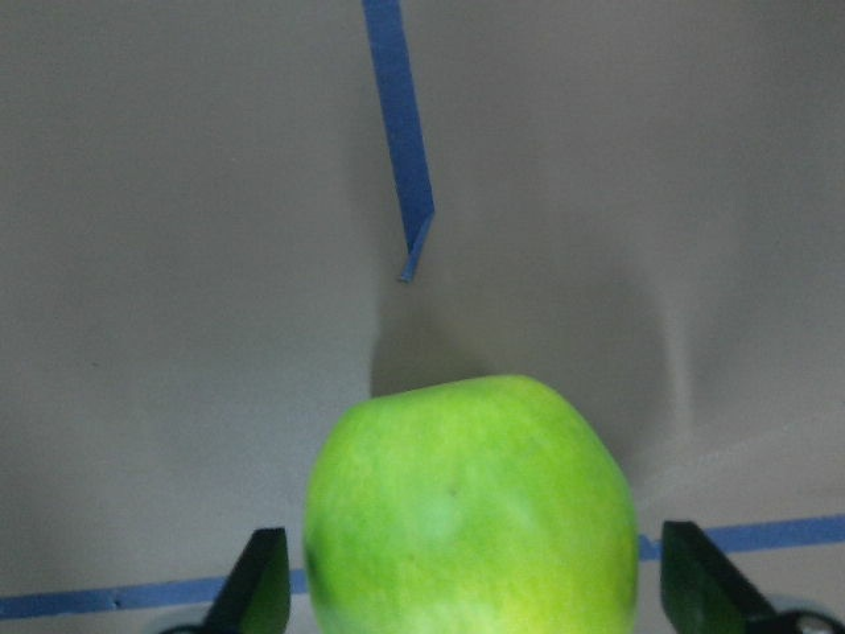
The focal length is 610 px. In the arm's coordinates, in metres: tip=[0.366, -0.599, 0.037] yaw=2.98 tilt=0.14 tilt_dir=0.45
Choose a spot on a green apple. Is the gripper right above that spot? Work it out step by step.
Green apple: pixel (470, 509)
Where the gripper would land: (470, 538)
Offset right in the image ≈ 0.002 m
Offset up in the image ≈ 0.022 m
Image right, in the arm's axes = (cos(yaw), sin(yaw)) = (cos(2.98), sin(2.98)) = (-0.987, 0.161)
Image up, in the arm's axes = (-sin(yaw), cos(yaw)) = (-0.161, -0.987)
Move = offset right × image right + offset up × image up = 0.002 × (-0.987, 0.161) + 0.022 × (-0.161, -0.987) = (-0.006, -0.021) m
Target = tip + move = (0.366, -0.599) + (-0.006, -0.021) = (0.360, -0.620) m
Length of the move = √((-0.006)² + (-0.021)²) = 0.022 m
Lined up (within 0.02 m)? 0.022 ≥ 0.02, so no
